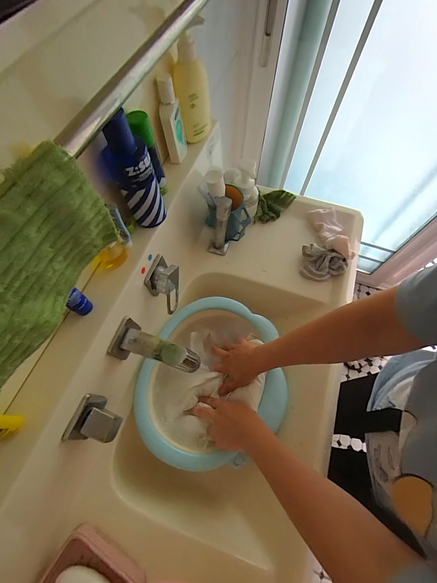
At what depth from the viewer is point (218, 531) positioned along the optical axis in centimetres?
41.3

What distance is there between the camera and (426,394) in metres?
0.26

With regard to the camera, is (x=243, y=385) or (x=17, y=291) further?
(x=243, y=385)

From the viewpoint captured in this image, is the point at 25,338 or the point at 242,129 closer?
the point at 25,338

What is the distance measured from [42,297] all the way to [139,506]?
15.47 inches

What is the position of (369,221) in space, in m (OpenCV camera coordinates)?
(1.004, -0.466, 1.704)

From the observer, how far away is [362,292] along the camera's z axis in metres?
1.50

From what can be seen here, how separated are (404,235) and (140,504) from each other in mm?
1366

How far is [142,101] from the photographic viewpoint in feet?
1.35

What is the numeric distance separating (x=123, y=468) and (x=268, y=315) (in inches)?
16.54

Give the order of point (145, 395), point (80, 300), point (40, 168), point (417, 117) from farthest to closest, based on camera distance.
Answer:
point (417, 117)
point (145, 395)
point (80, 300)
point (40, 168)

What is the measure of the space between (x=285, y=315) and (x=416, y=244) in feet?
3.20

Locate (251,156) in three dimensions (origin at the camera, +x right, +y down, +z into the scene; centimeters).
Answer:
(17.9, -74.4, 141.0)

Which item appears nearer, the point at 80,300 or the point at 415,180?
the point at 80,300

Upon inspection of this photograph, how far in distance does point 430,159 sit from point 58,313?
6.204 ft

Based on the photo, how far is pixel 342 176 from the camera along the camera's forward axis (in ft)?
4.53

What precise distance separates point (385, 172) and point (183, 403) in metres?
1.61

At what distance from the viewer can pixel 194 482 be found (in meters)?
0.47

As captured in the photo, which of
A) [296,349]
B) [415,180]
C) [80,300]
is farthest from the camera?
[415,180]

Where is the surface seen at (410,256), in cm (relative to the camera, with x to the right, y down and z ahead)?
(94.9, -17.1, 126.9)

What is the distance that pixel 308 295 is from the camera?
1.857 feet

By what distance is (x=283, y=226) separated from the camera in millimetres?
642

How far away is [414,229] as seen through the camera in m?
1.05
